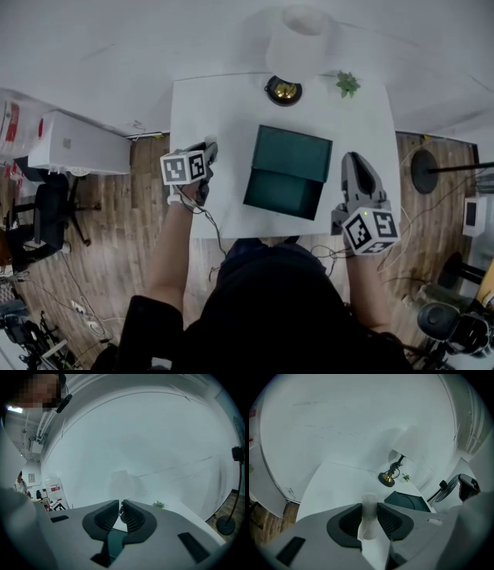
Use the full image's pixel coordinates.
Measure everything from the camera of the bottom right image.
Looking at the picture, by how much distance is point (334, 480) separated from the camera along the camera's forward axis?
236 mm

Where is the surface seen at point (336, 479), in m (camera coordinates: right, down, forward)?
(-0.157, 0.035, 0.244)

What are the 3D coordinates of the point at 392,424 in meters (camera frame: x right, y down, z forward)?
(0.126, -0.284, 0.289)

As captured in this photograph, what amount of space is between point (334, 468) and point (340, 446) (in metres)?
0.123

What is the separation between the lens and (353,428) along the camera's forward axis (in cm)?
25.5

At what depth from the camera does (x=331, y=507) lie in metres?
0.153

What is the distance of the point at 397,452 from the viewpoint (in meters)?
0.399

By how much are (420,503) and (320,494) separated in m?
0.470

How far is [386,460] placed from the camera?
0.413 meters

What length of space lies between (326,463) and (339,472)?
109 millimetres

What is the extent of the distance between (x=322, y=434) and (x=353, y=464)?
0.237 m

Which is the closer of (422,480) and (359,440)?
(359,440)

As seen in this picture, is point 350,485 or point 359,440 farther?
point 359,440

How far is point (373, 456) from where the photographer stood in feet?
1.216

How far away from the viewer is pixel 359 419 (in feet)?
0.780

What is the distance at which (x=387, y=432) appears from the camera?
1.018 feet
